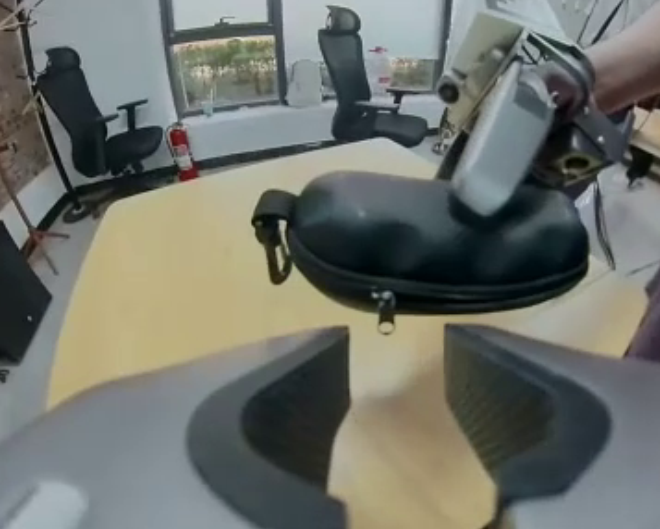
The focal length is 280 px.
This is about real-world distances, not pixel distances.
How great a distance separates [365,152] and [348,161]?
0.193ft

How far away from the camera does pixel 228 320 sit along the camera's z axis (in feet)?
0.952

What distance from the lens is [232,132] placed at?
2.124 meters

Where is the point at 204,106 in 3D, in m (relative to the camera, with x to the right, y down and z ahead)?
(-1.130, -1.259, 2.080)

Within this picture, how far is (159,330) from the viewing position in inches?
11.25

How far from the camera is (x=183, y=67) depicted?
1.853m

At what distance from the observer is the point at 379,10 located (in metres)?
1.764

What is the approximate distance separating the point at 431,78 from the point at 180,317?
3.028 metres

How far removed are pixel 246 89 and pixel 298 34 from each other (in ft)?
2.159

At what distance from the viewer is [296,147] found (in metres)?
2.351

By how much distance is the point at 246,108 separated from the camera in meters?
2.185

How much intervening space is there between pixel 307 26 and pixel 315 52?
23.3cm

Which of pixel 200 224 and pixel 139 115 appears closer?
pixel 200 224

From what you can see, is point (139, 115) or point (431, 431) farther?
point (139, 115)

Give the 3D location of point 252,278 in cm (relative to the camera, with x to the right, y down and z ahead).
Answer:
(-8.9, 1.7, 33.1)

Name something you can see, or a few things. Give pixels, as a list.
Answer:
- case (433,239)

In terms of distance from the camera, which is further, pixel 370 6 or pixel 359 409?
pixel 370 6

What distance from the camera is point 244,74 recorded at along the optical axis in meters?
2.008
